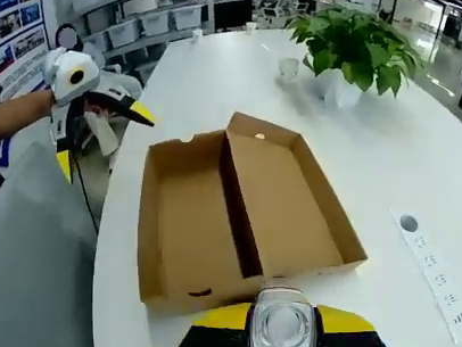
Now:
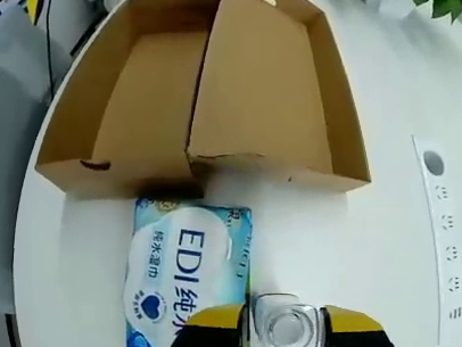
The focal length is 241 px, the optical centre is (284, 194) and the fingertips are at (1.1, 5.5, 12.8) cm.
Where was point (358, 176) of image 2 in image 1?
[359, 257]
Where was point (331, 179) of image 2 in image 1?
[344, 266]
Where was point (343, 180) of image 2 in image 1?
[351, 264]
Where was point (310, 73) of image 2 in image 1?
[305, 190]
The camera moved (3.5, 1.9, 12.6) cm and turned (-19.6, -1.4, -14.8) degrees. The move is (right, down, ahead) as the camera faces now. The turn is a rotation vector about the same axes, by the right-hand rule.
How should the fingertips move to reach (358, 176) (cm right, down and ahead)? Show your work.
In image 1: (359, 257)
Lens distortion: too large to triangulate
Depth by eye ≈ 22.6 cm
Right of the camera ≈ 7.2 cm
Down from the camera ≈ -1.8 cm
Offset = (right, down, depth) - fingertips = (7.2, -1.8, 22.6) - (1.1, 5.5, 12.8) = (6.1, -7.3, 9.8) cm
Between the fingers? no
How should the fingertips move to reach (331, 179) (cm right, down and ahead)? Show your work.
In image 1: (344, 266)
Lens distortion: too large to triangulate
Depth by eye ≈ 19.3 cm
Right of the camera = (x - centre x) × depth / focal length = (331 - 284) × 19.3 / 241 = 3.8 cm
Down from the camera = (y - centre y) × depth / focal length = (179 - 194) × 19.3 / 241 = -1.2 cm
Offset = (right, down, depth) - fingertips = (3.8, -1.2, 19.3) - (1.1, 5.5, 12.8) = (2.7, -6.7, 6.5) cm
Between the fingers? no
